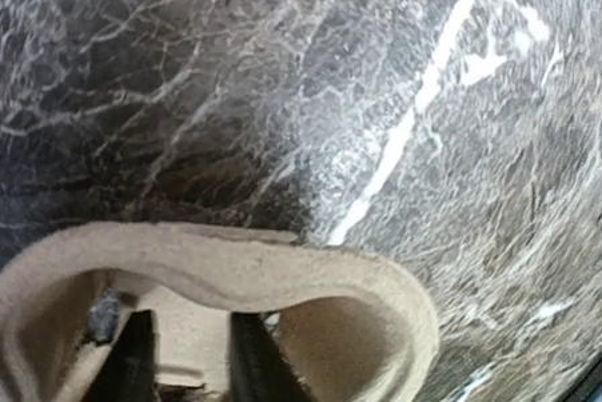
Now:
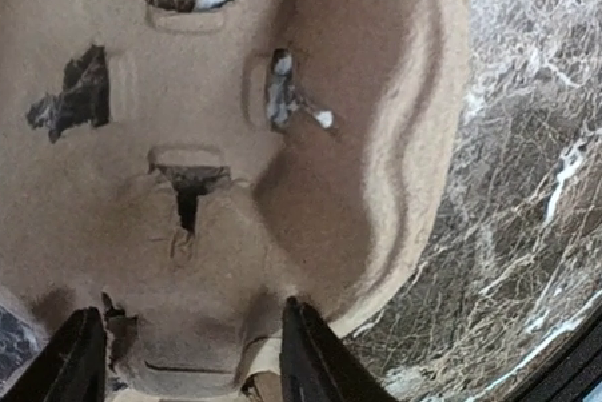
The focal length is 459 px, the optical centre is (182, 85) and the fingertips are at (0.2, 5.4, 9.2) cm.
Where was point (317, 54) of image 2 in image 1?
[303, 334]
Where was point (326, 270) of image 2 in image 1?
out of view
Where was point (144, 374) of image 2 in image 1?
out of view
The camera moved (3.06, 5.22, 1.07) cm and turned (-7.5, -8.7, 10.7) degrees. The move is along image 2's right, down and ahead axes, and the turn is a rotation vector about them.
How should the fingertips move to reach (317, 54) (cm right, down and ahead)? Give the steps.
Match in image 1: (303, 334)
Lens distortion: too large to triangulate
Depth by eye ≈ 10.3 cm
Right of the camera = (x - centre x) * depth / focal length = (317 - 182) * 10.3 / 459 = 3.0 cm
Down from the camera = (y - centre y) * depth / focal length = (54 - 85) * 10.3 / 459 = -0.7 cm
From the fingertips = (right, down, depth) - fingertips = (3.0, -0.7, 10.3) - (0.2, 5.4, 9.2) = (2.8, -6.1, 1.1) cm
Between the fingers? no
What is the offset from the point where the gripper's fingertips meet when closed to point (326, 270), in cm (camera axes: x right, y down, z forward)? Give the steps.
Match in image 1: out of view, so can't triangulate
Depth by eye ≈ 9.2 cm
Right of the camera ≈ 3.2 cm
Down from the camera ≈ 4.1 cm
From the fingertips = (right, down, depth) - fingertips = (3.2, 4.1, 9.2) - (0.2, 5.4, 9.2) = (3.0, -1.3, 0.0) cm
Between the fingers? maybe
